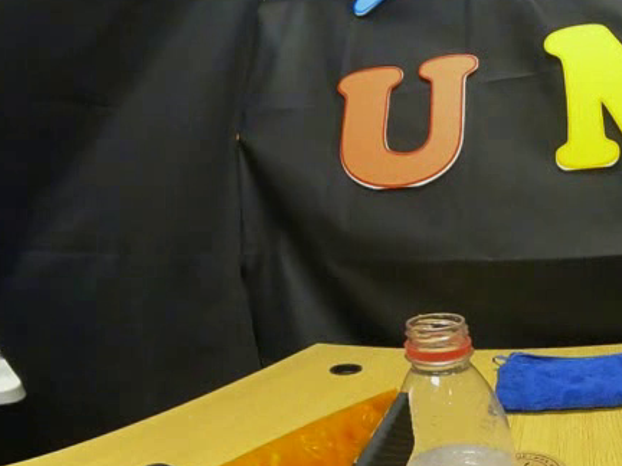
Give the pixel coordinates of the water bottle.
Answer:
(465, 465)

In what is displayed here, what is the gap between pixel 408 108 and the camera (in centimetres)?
82.1

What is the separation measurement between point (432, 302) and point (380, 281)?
0.11 metres

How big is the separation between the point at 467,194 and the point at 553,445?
1.646 feet

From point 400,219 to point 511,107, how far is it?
29.9 cm

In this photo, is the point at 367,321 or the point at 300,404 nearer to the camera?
the point at 300,404

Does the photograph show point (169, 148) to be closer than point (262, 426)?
No

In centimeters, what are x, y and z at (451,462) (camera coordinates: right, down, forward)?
(4.7, 11.0, 16.6)

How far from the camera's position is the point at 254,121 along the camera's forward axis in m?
1.04

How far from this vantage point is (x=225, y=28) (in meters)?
1.02

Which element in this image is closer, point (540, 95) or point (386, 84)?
point (540, 95)

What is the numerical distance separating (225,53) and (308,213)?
48.9 centimetres

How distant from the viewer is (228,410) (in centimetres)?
57.6

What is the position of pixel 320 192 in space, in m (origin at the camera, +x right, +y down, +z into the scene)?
(0.018, -0.090, 0.919)

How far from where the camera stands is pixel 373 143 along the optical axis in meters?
0.86

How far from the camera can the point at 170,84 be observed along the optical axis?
0.94m

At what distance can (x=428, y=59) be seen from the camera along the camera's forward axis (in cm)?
81.3

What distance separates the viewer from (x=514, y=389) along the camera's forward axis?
18.63 inches
